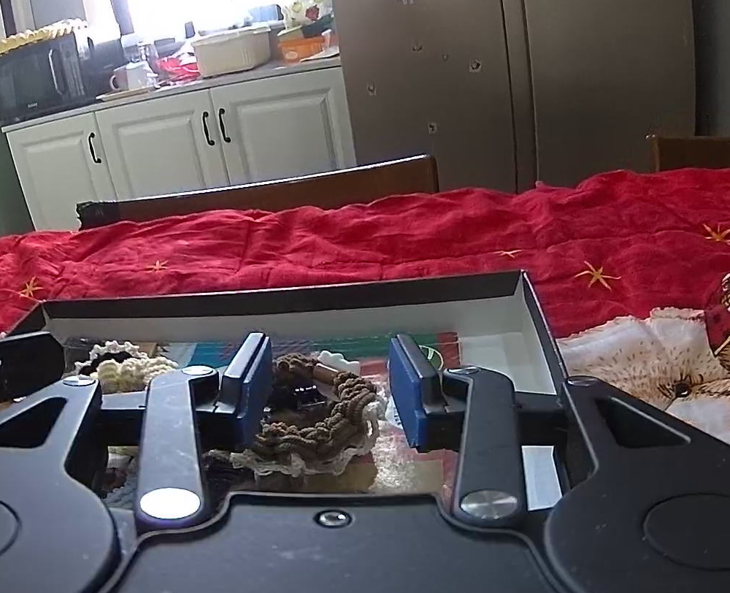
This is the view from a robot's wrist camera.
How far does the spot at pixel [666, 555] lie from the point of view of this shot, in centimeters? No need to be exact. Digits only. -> 5
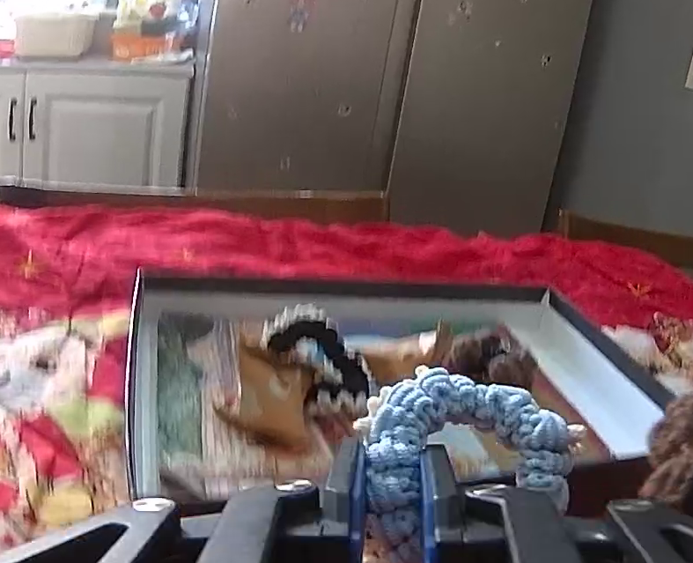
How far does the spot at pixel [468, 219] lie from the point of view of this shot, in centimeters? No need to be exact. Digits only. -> 164
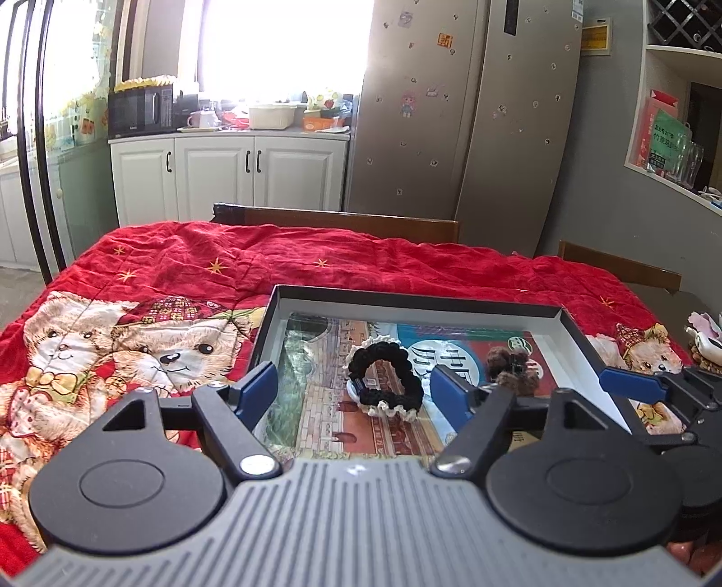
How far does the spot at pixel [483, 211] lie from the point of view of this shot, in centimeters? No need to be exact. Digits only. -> 134
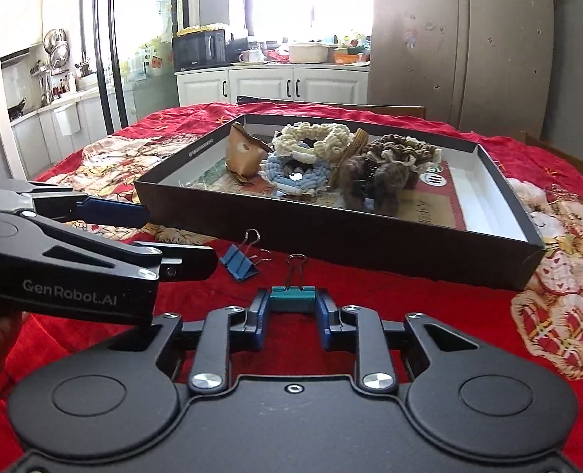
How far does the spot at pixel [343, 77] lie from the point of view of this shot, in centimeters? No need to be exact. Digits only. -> 149
